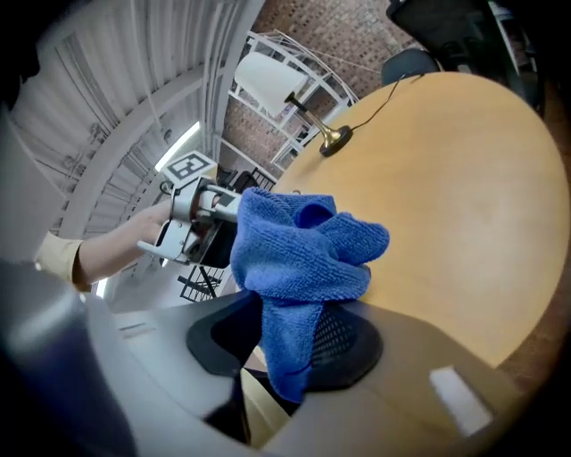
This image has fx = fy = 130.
Measured in 3D, the distance from the blue cloth located at (299, 260) to the point at (184, 200) is 6 in.
The blue cloth located at (299, 260) appears at a camera distance of 3 in.
Along the camera's viewing axis, the point at (184, 200) is 5 in out.
The depth of the point at (232, 177) is 32 in.
The distance of the point at (302, 326) from the point at (206, 214) is about 6 in.
The segment joining the point at (228, 236) and the point at (366, 118) has a length of 20 in.
Seen from the camera, the point at (323, 173) lies at a depth of 15 in.
